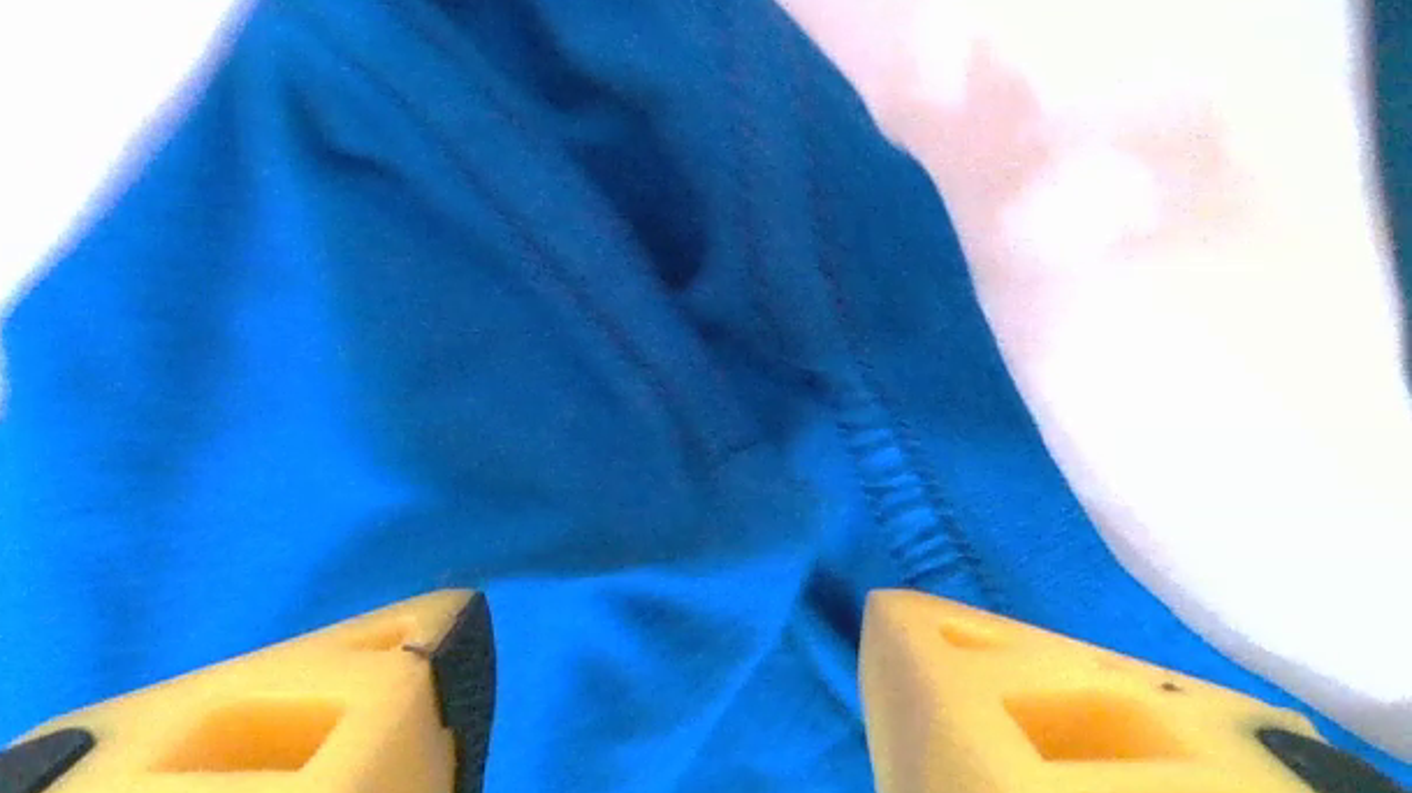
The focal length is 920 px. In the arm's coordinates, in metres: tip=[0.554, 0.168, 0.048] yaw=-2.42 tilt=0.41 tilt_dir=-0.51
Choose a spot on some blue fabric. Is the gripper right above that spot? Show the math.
Blue fabric: pixel (522, 279)
Where the gripper would land: (700, 556)
Error right in the picture ≈ -0.024 m
Error up in the picture ≈ 0.035 m
Picture right, in the arm's axes = (cos(yaw), sin(yaw)) = (cos(-2.42), sin(-2.42)) = (-0.751, -0.661)
Picture up, in the arm's axes = (-sin(yaw), cos(yaw)) = (0.661, -0.751)
Move = error right · picture right + error up · picture up = -0.024 · (-0.751, -0.661) + 0.035 · (0.661, -0.751) = (0.041, -0.010) m
New position = tip + move = (0.554, 0.168) + (0.041, -0.010) = (0.595, 0.158) m
Length of the move = √(0.041² + (-0.010)²) = 0.042 m
Lined up (within 0.02 m)? 0.042 ≥ 0.02, so no
